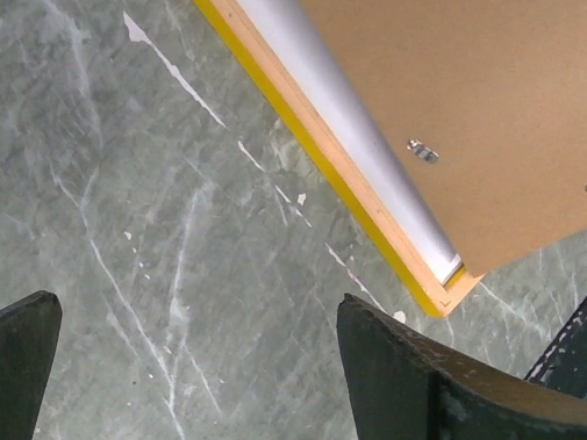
Input: what depth is the surface at (546, 70) at
Reply in plain English.
Output: Approximately 31.6 centimetres.
Input: Which one's further back, the surface at (333, 181) or the surface at (90, 182)? Reply in plain English.
Output: It would be the surface at (333, 181).
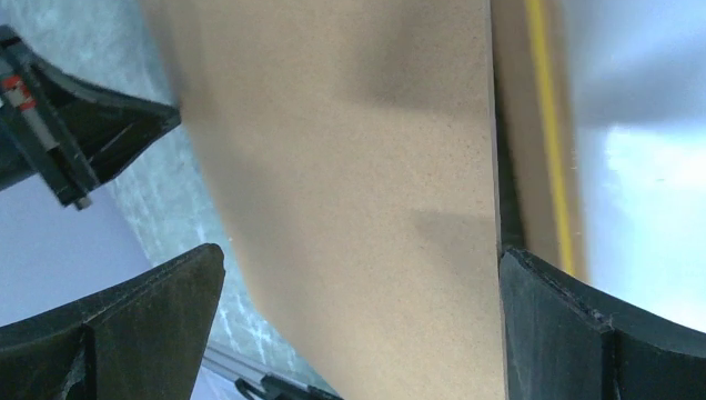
Input: what depth is the surface at (41, 142) at
Reply in plain English.
Output: Approximately 28.1 centimetres.
Input: Which one's further back, the surface at (109, 327) or the surface at (335, 178)? Reply in plain English.
Output: It would be the surface at (335, 178).
